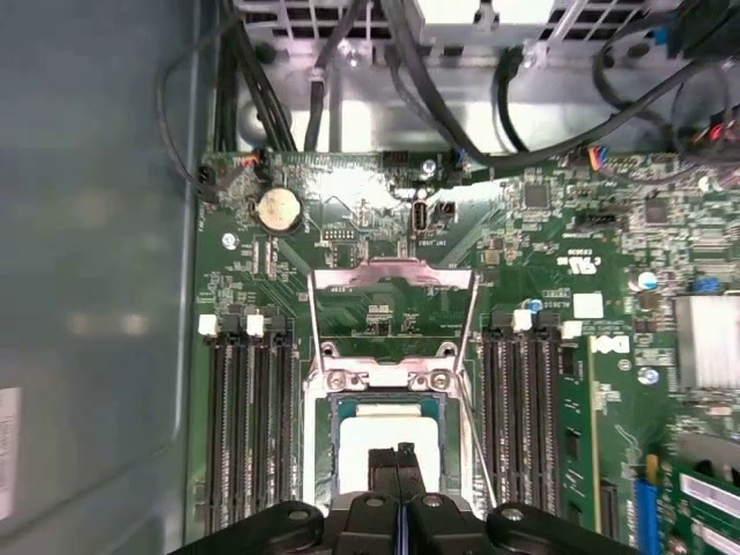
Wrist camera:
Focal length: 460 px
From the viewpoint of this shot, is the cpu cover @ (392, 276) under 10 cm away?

nope

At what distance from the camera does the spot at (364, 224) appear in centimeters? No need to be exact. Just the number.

22

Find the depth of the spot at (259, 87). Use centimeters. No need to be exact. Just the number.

23

